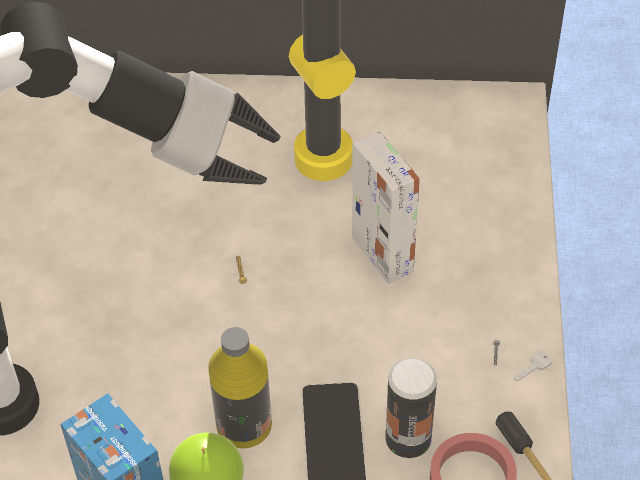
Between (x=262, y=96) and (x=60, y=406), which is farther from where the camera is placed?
(x=262, y=96)

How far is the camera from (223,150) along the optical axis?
1.888 meters

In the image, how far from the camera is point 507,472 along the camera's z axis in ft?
5.077

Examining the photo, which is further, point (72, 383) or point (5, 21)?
point (72, 383)

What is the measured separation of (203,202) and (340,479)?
0.455 m

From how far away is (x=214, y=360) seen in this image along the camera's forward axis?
4.953ft

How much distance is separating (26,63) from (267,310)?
52.4 centimetres

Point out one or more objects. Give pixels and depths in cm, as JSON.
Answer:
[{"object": "bottle", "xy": [240, 390], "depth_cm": 150.1}, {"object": "box", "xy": [384, 206], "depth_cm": 164.2}]

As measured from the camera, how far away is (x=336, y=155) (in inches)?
72.14

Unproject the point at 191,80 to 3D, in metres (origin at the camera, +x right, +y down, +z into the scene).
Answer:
(-0.129, -0.161, 1.393)

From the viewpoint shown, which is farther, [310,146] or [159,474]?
[310,146]

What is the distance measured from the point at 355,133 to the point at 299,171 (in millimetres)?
105

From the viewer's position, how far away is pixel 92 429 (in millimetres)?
1419

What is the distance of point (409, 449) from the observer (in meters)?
1.565

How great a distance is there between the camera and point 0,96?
1.959 m

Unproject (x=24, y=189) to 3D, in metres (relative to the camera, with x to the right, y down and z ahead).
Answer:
(-0.395, -0.067, 1.849)

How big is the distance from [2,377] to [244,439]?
282 millimetres

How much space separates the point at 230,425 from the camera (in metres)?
1.561
